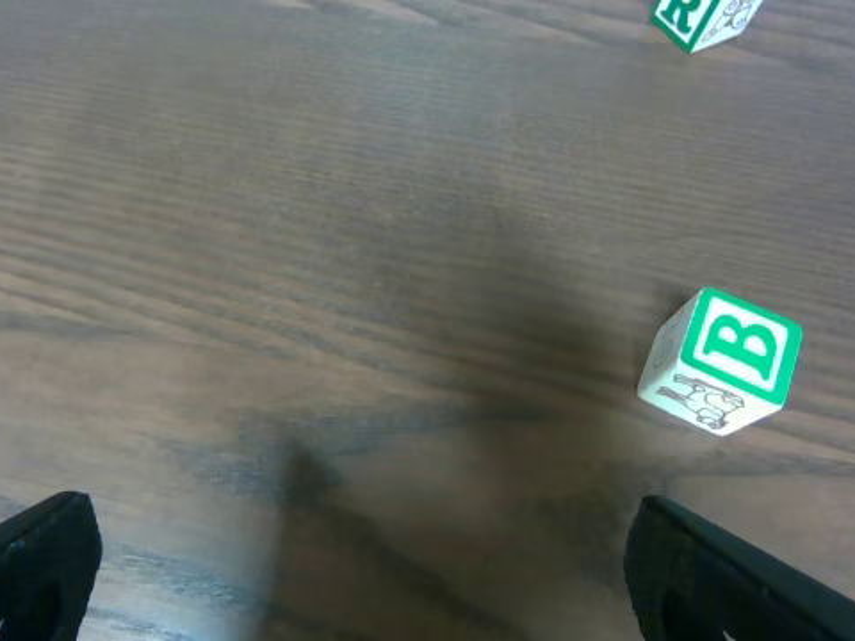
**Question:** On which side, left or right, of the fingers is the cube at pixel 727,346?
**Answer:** right

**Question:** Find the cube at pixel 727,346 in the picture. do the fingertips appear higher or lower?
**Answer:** Lower

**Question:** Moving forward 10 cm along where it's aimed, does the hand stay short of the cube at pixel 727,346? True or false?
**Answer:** False

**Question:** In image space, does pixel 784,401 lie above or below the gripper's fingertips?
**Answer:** Above

